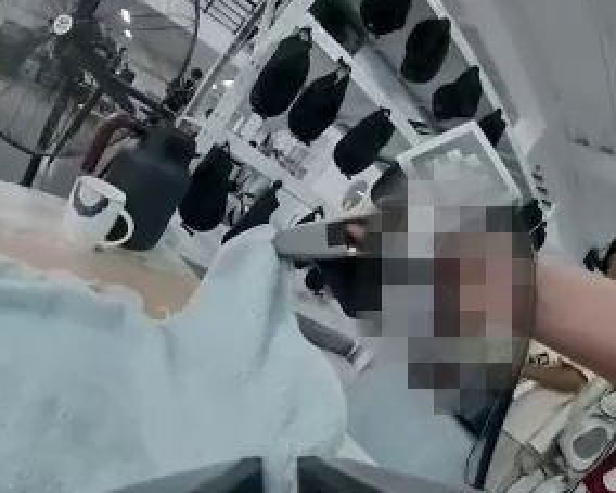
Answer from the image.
larger camera distance the point at (469, 431) or the point at (50, 55): the point at (469, 431)
range to the point at (324, 42): 95.8 centimetres
the point at (116, 179) camera range: 48.9 centimetres
